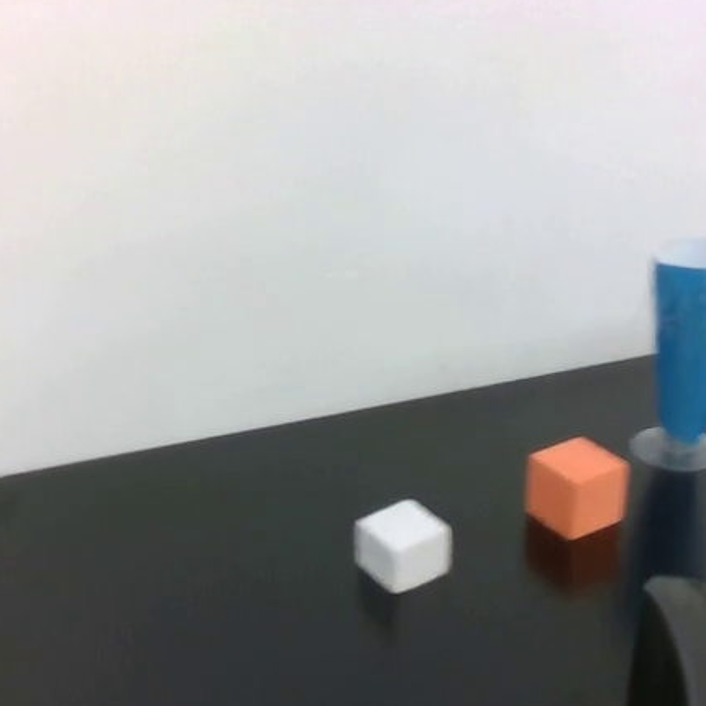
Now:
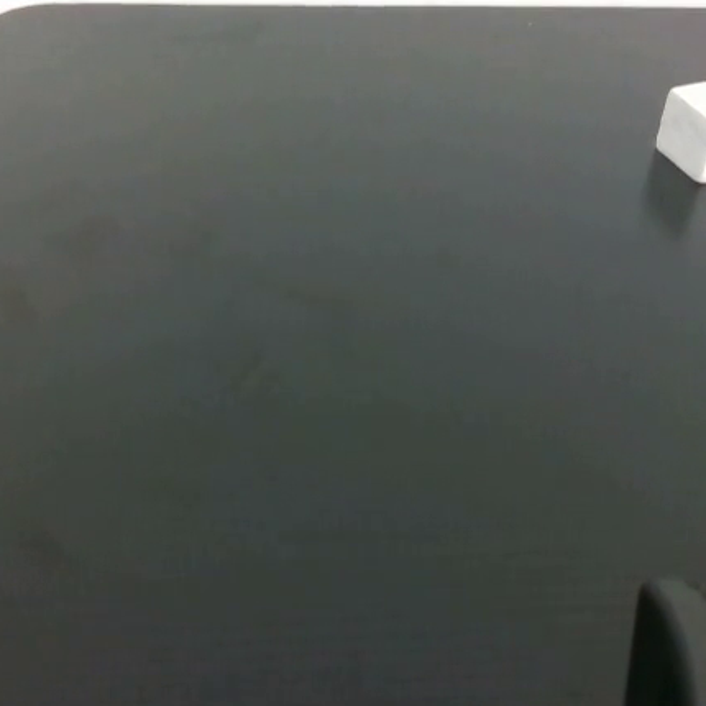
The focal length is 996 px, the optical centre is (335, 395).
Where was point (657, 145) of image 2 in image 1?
[358, 564]
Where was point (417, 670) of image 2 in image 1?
out of view
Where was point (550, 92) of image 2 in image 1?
[268, 519]
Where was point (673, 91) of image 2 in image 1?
[357, 523]
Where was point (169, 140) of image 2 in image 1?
out of view
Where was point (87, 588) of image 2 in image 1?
out of view
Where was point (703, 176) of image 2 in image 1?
[396, 588]
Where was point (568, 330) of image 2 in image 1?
out of view
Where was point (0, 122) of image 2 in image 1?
out of view
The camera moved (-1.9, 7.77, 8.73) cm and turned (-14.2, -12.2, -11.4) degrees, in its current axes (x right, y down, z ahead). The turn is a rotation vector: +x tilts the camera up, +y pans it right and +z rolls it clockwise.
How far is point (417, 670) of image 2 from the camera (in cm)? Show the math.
Same point in image 1: out of view, so can't triangulate
Depth ≈ 22.3 cm
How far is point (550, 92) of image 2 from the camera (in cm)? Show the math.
Same point in image 1: (268, 519)
Lens distortion: small
With the camera's turn undone = (268, 519) rotated by (14.2, 12.2, 11.4) degrees = (482, 277)
Parallax in y = 277 − 92 = 185 px
Pixels from centre = 277 − 395 = -118 px
Depth = (focal length × move down − pixels from centre × move ahead) / parallax = (996 × 7.77 − (-118) × 8.73) / 185 = (7738.92 − (-1030.14)) / 185 = 8769.06 / 185 = 47.4 cm
